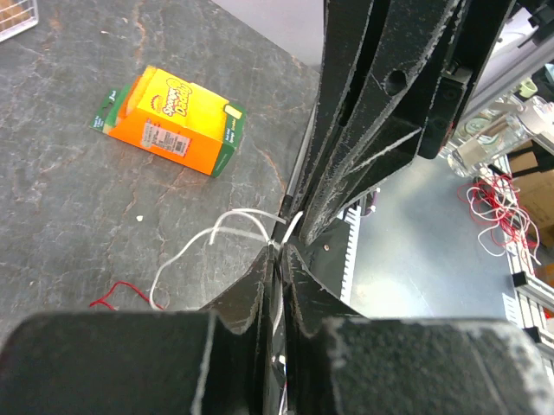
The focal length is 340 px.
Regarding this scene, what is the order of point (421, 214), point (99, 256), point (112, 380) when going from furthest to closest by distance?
point (421, 214), point (99, 256), point (112, 380)

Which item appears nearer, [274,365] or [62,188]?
[274,365]

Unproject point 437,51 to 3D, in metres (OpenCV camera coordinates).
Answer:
(0.060, -0.061, 0.130)

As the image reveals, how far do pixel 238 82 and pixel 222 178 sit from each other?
0.20 metres

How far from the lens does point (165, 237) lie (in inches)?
14.65

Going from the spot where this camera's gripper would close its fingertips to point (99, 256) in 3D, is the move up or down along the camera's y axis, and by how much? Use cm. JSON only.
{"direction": "down", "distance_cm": 2.8}

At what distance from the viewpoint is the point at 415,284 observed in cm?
52.8

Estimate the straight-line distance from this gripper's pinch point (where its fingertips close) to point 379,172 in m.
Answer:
0.07

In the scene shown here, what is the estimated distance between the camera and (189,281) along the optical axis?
362 mm

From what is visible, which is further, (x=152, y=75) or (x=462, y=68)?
(x=152, y=75)

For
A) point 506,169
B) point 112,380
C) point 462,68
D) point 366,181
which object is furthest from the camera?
point 506,169

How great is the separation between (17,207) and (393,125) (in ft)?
1.12

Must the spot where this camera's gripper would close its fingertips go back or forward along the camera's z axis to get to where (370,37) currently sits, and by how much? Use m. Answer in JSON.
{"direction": "back", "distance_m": 0.024}

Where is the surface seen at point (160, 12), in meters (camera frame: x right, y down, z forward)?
(-0.196, -0.316, 0.541)

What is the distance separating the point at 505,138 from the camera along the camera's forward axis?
26.78 inches

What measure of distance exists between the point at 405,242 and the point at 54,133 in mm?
514

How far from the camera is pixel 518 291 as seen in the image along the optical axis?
2.164 feet

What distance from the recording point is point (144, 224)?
14.44 inches

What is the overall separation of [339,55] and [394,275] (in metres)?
0.44

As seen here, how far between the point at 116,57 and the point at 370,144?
0.43 metres

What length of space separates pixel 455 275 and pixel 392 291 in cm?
16.8

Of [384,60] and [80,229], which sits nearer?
[384,60]

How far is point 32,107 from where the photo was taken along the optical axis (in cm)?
36.7

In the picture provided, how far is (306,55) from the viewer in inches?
27.70

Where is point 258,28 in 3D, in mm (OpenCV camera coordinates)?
(-47, -354, 665)

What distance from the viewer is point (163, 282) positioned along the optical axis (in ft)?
1.14

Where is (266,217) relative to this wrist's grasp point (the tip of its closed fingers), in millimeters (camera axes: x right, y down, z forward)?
(-19, -7, 303)
